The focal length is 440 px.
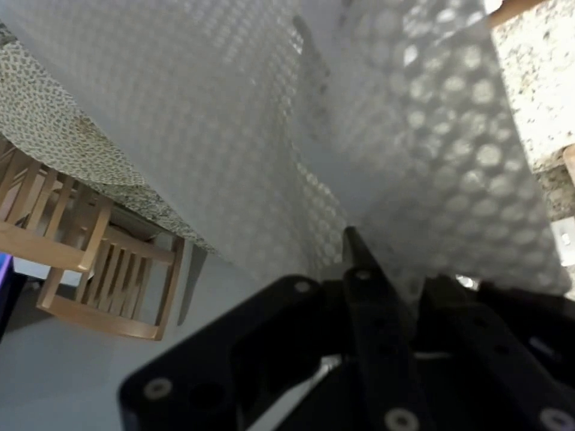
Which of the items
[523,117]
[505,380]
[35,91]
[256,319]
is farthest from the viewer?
[523,117]

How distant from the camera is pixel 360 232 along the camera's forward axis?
5.49 inches

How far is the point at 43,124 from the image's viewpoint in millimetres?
854

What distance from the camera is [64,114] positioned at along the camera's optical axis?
83.1cm

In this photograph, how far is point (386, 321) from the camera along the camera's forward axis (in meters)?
0.100

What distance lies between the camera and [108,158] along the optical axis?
92.7 cm

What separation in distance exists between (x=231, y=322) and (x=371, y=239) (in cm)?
5.4

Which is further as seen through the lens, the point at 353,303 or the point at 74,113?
the point at 74,113

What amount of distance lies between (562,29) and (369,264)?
964 mm

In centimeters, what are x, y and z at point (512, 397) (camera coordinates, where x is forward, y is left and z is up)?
(7.4, -3.8, -3.1)

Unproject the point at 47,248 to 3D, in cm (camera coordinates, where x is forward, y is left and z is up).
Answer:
(120.7, 65.1, -9.0)

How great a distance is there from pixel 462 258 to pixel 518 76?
0.999m

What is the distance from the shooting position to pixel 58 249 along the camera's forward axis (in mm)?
1230

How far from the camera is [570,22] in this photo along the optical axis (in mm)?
840

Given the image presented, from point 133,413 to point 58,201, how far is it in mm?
1301

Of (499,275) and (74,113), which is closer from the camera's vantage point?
(499,275)

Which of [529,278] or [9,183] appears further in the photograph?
[9,183]

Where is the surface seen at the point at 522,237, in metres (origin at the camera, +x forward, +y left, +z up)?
(0.118, -0.064, -0.006)

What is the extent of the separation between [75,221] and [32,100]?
1.881 feet

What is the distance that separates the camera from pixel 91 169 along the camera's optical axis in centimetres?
95.9

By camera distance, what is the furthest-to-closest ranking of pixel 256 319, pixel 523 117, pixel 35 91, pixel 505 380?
pixel 523 117, pixel 35 91, pixel 256 319, pixel 505 380

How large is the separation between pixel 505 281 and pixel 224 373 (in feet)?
0.266

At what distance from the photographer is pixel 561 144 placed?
1.166 meters
